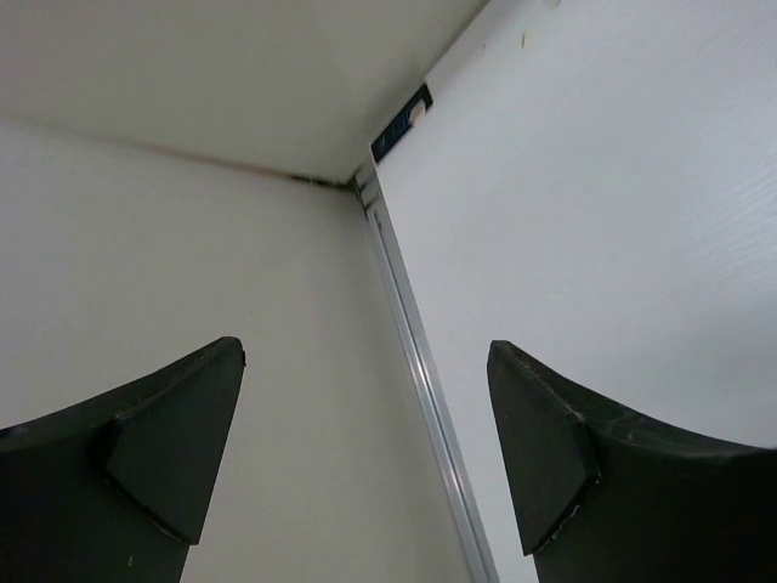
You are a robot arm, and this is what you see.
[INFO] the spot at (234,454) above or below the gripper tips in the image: below
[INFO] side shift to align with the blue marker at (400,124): right: 1 in
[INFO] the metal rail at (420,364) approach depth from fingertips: 8 in
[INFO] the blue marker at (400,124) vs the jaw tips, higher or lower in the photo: higher
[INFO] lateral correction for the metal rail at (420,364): right
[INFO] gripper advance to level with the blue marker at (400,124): 16 in
